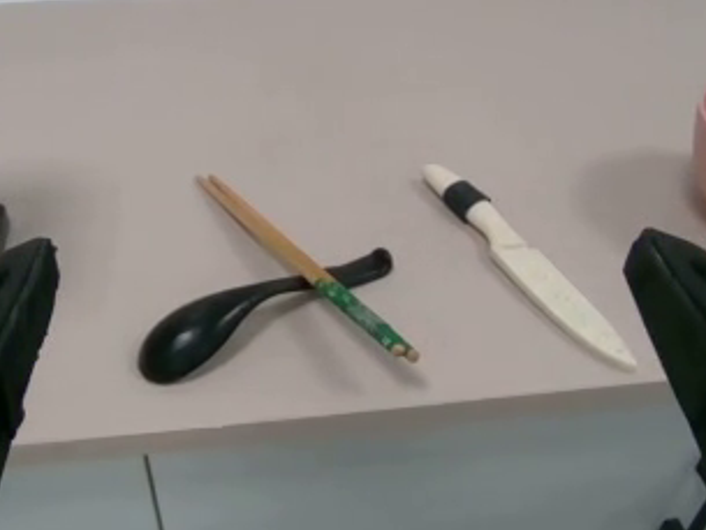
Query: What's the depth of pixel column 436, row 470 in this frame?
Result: 44.2 cm
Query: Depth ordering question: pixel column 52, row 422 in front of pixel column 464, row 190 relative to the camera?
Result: Yep
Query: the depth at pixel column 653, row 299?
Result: 12.4 cm
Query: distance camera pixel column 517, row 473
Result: 45.9 cm
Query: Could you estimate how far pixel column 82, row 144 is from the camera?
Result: 57.6 cm
